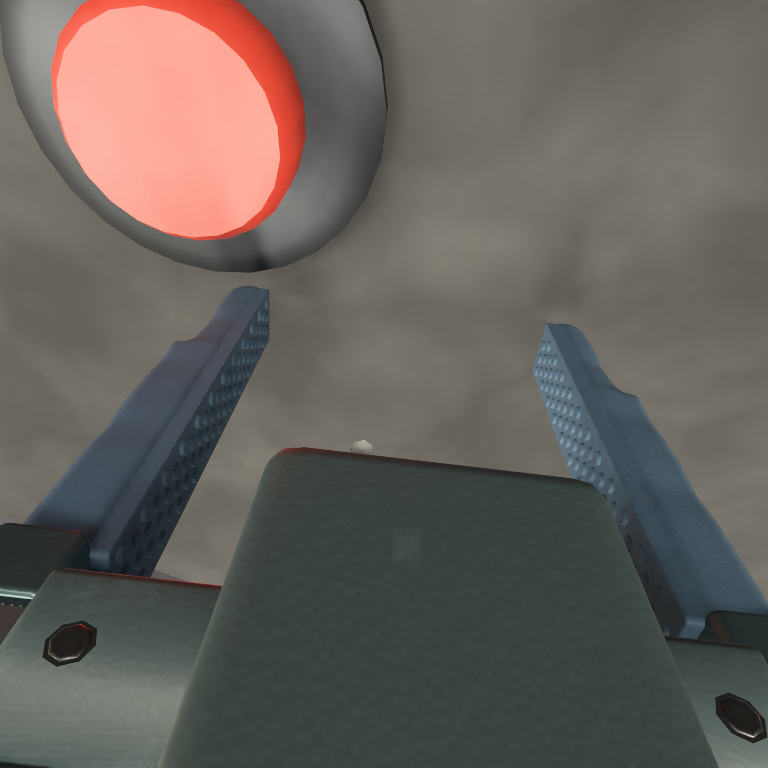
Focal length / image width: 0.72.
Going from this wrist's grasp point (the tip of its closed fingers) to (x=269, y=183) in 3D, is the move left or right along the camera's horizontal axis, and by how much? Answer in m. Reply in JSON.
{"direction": "left", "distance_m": 0.032}

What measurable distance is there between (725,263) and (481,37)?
9.4cm

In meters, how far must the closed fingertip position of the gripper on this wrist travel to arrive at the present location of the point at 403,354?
0.02

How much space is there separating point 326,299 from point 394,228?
0.03 m

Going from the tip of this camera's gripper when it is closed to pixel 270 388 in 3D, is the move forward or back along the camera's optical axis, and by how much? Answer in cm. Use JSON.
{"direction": "forward", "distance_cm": 3.8}

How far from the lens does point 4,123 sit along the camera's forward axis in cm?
14.8

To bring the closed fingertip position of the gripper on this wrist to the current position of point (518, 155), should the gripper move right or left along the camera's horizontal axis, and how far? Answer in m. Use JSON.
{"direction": "right", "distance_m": 0.029}

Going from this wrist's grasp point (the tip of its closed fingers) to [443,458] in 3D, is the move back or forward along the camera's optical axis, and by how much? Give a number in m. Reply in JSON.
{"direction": "forward", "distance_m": 0.058}

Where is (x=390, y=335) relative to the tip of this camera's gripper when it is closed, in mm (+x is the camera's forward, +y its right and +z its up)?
(18, -4, 0)

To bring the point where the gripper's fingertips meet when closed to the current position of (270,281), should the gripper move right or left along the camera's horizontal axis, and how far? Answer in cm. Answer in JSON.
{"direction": "left", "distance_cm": 4.2}

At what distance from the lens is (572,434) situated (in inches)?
5.19

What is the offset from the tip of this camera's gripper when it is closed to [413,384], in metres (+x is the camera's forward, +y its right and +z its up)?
(0.032, 0.004, -0.016)

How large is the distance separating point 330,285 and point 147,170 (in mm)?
62

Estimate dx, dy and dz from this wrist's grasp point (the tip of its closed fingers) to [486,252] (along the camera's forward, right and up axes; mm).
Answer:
(-5, 24, 23)

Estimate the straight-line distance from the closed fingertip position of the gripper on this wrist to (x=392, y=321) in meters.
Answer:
0.01

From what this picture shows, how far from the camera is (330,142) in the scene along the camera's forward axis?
136 millimetres

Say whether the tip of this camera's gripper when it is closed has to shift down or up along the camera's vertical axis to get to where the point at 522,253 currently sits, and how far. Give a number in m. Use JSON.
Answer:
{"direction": "up", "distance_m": 0.022}

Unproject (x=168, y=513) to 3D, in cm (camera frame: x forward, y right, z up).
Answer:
(9.9, -3.8, -2.3)

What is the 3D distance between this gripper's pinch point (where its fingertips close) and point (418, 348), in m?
0.02

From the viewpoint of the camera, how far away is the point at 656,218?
0.15 meters
